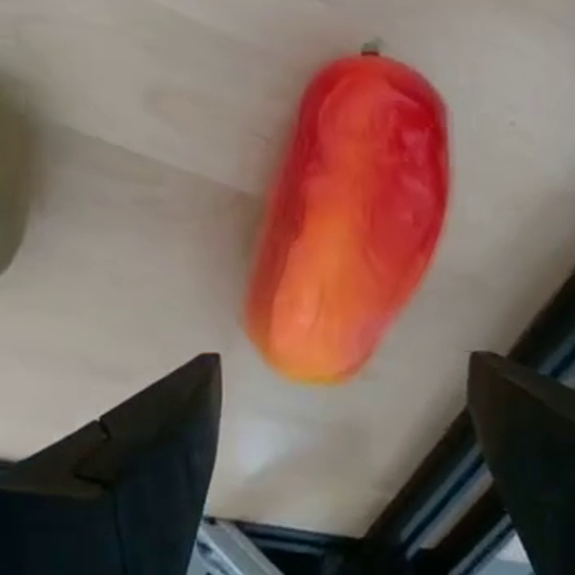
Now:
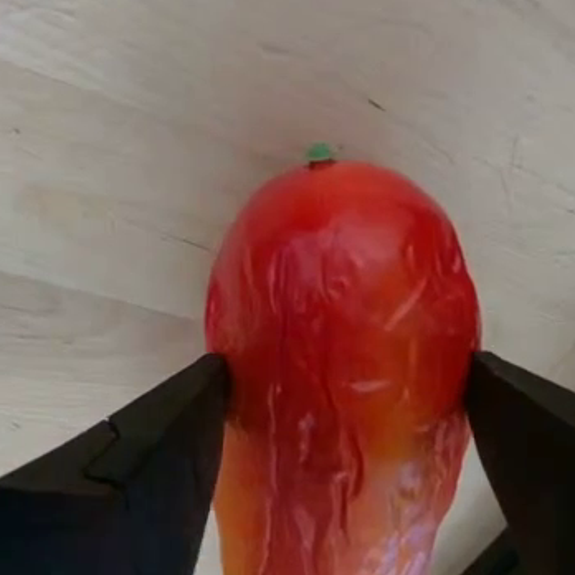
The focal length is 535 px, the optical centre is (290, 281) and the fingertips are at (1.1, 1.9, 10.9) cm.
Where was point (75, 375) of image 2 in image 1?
[167, 232]
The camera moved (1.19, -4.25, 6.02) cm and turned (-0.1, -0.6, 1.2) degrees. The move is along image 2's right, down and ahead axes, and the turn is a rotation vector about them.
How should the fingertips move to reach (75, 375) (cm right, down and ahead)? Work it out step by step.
Match in image 1: (167, 232)
Lens distortion: small
Without the rotation = (167, 232) rotated by (0.1, 0.6, -1.2) degrees = (172, 234)
Disparity in y = 234 − 375 = -141 px
Pixels from centre = 234 − 281 = -47 px
Depth = (focal length × move down − pixels from centre × move ahead) ÷ disparity = (535 × (-4.25) − (-47) × 6.02) ÷ (-141) = (-2273.75 − (-282.94)) ÷ (-141) = -1990.81 ÷ (-141) = 14.1 cm
Right of the camera = (x − centre x) × depth ÷ focal length = (75 − 290) × 14.1 ÷ 535 = -5.7 cm
Down from the camera = (y − centre y) × depth ÷ focal length = (375 − 281) × 14.1 ÷ 535 = 2.5 cm
From the fingertips = (right, down, depth) − fingertips = (-5.7, 2.5, 14.1) − (1.1, 1.9, 10.9) = (-6.8, 0.6, 3.2) cm
Would closing now pinch that exact spot? no
